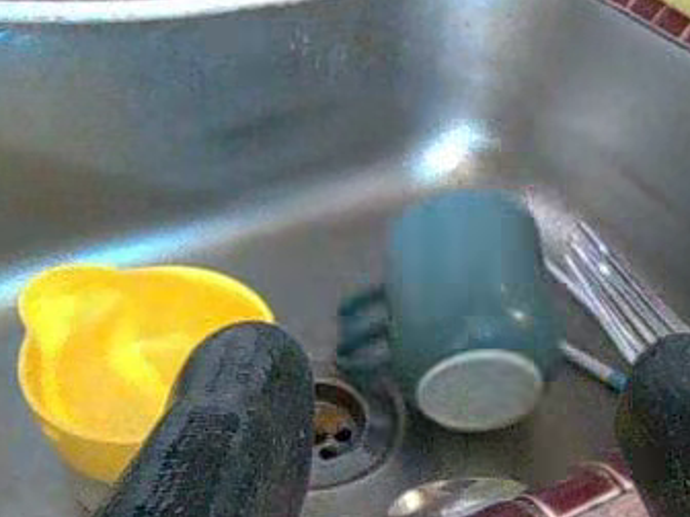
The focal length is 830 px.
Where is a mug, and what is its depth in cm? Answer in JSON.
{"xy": [458, 321], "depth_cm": 36.7}
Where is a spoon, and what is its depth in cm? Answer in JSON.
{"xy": [432, 505], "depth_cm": 35.9}
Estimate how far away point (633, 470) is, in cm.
10.6
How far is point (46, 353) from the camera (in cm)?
34.9
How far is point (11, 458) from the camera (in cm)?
36.5
